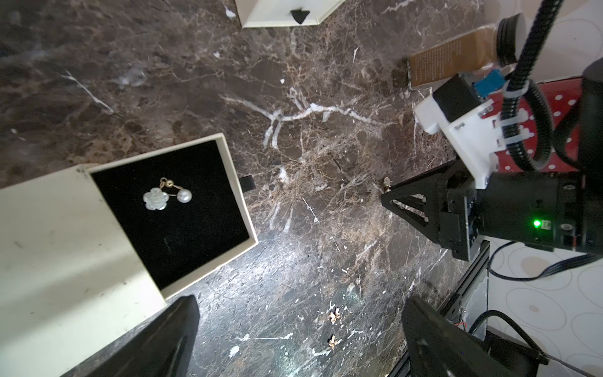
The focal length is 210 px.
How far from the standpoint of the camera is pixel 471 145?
0.186 m

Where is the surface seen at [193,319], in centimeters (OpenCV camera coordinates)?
(-4.6, 5.5, 9.4)

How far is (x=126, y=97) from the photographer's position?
5.02 inches

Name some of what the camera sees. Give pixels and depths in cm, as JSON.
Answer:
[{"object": "brown bottle", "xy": [456, 62], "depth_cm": 24.2}]

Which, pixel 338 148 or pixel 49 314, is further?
pixel 338 148

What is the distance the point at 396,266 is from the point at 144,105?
0.347 m

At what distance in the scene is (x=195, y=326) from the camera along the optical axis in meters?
0.096

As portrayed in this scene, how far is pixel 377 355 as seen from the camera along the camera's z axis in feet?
1.023

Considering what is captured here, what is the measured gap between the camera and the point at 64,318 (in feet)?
0.308

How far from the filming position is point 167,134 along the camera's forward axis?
141 mm

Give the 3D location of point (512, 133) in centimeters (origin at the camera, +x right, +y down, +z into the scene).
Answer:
(17.4, -4.2, 17.1)

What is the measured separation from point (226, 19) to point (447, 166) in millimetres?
247

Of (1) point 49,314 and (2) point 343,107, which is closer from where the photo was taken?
(1) point 49,314

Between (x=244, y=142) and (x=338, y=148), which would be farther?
(x=338, y=148)

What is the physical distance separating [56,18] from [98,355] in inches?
7.16

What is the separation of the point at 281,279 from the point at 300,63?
0.189m

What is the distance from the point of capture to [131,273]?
0.350 feet

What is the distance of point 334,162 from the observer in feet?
0.746
